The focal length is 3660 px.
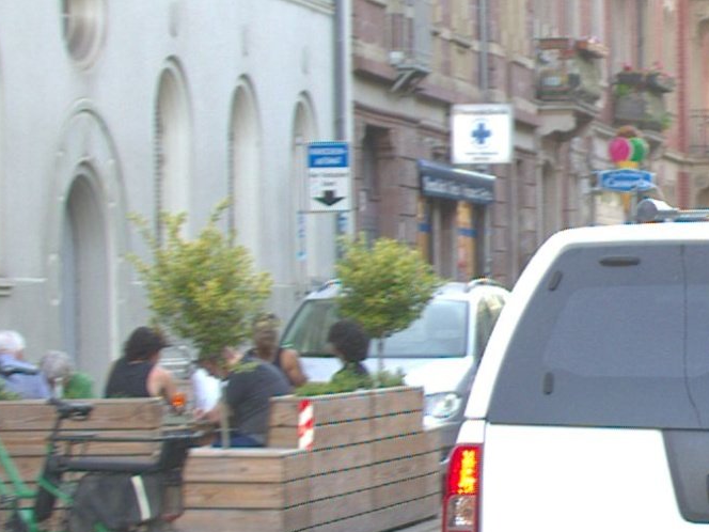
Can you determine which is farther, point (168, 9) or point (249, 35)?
point (249, 35)

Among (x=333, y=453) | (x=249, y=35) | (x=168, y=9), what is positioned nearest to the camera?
(x=333, y=453)

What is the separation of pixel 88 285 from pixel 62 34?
86.1 inches

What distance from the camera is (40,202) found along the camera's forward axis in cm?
2950

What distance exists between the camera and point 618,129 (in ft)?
194

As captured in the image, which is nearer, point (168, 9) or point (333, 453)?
point (333, 453)

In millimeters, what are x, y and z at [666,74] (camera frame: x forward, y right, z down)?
(66088, 5640, -3442)

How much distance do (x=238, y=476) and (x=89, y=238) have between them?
10.6 meters

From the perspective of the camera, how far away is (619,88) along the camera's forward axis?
58154 mm

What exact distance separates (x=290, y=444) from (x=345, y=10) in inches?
816

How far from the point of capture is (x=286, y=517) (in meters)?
20.4

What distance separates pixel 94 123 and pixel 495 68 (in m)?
20.3

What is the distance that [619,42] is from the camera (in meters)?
57.3

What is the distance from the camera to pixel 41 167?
2951cm

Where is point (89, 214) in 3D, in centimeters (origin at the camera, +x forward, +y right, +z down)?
(3089, -222, -43)

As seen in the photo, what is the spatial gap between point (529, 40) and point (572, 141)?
5276 millimetres

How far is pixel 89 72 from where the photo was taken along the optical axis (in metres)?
30.9

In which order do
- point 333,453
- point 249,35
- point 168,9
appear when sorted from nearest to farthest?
point 333,453 < point 168,9 < point 249,35

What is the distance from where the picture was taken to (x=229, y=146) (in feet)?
117

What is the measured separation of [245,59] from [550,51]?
18.3 m

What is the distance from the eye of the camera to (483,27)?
1953 inches

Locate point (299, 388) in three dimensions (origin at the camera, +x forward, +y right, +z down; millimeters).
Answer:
(22543, -335, 745)
